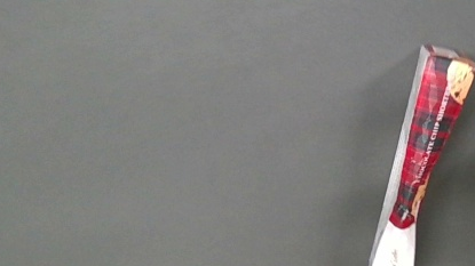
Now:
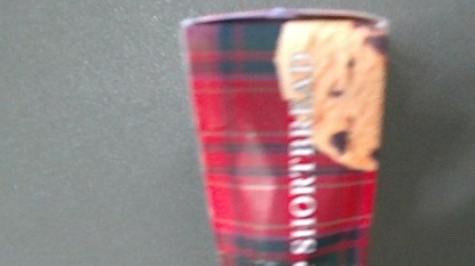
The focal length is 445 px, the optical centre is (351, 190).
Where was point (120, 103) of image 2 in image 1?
[362, 58]
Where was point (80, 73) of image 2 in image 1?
[350, 43]
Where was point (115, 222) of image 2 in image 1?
[341, 104]
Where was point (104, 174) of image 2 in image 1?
[345, 84]
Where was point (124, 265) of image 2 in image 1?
[338, 123]
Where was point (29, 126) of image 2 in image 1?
[323, 58]
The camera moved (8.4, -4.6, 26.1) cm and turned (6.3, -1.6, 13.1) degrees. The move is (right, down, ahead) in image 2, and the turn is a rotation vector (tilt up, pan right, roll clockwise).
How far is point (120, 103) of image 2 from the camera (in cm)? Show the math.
Match in image 1: (362, 58)
Lens distortion: small
With the camera's turn undone = (362, 58) rotated by (-6.3, 1.6, -13.1) degrees = (350, 109)
Shift in x = 350 − 120 = 230 px
Pixels from centre = 350 − 351 = -1 px
Depth = (focal length × move right − pixels from centre × move ahead) / shift = (445 × 8.4 − (-1) × 26.1) / 230 = (3738 − (-26.1)) / 230 = 3764.1 / 230 = 16.4 cm
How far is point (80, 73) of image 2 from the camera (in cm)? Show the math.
Match in image 1: (350, 43)
Lens distortion: small
With the camera's turn undone = (350, 43) rotated by (-6.3, 1.6, -13.1) degrees = (335, 98)
Shift in x = 335 − 80 = 255 px
Pixels from centre = 335 − 351 = -16 px
Depth = (focal length × move right − pixels from centre × move ahead) / shift = (445 × 8.4 − (-16) × 26.1) / 255 = (3738 − (-417.6)) / 255 = 4155.6 / 255 = 16.3 cm
